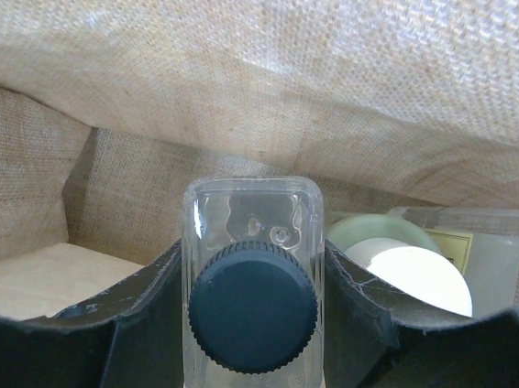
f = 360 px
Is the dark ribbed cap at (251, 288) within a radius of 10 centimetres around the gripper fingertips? yes
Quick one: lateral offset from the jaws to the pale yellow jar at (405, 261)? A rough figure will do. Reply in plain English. Approximately 6 centimetres right.
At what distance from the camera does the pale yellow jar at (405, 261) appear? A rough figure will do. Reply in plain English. It's about 14 centimetres away.
